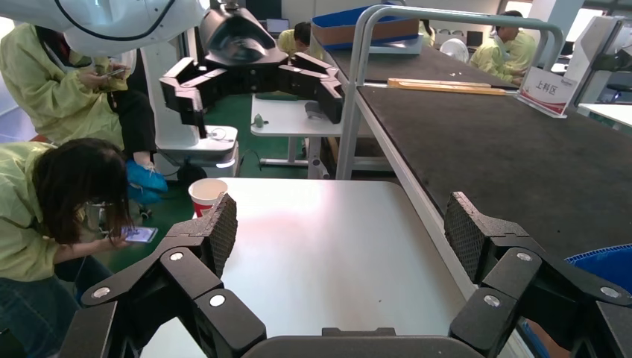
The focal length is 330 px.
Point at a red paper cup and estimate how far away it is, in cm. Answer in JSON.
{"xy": [207, 188], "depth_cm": 71.6}
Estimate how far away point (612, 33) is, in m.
2.188
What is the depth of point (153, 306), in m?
0.094
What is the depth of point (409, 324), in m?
0.562
